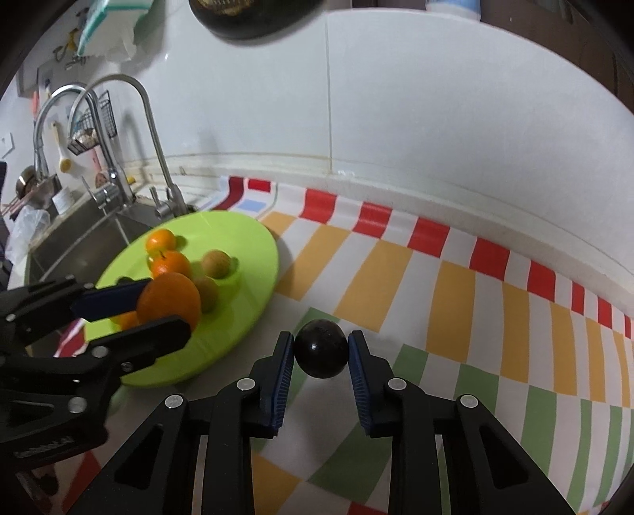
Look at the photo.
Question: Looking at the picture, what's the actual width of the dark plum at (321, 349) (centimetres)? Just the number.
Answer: 2.6

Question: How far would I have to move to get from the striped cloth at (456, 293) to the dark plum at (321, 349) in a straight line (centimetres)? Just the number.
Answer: 15.2

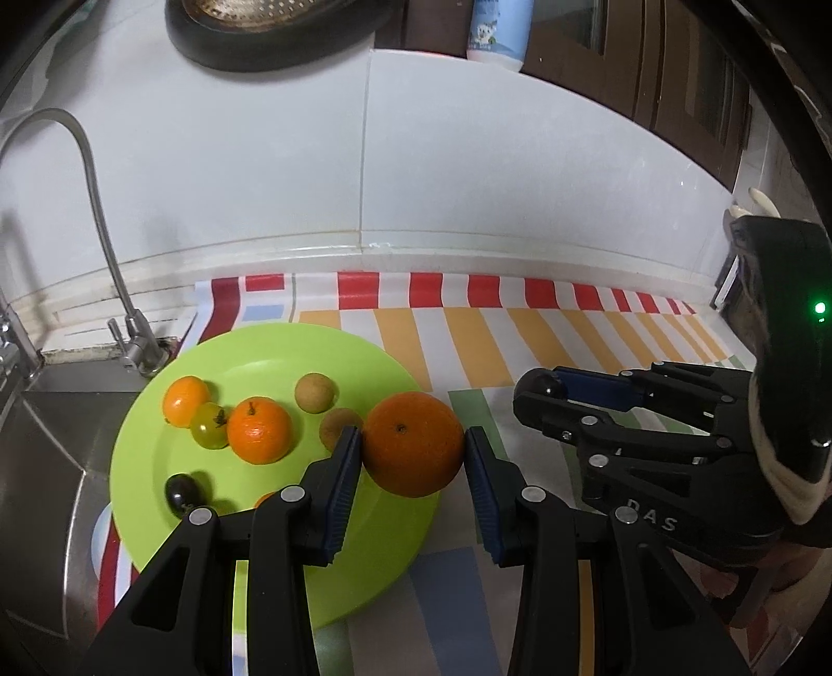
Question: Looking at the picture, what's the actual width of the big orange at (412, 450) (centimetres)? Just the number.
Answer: 3.6

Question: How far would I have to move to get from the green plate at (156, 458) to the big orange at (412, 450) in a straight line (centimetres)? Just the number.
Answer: 17.6

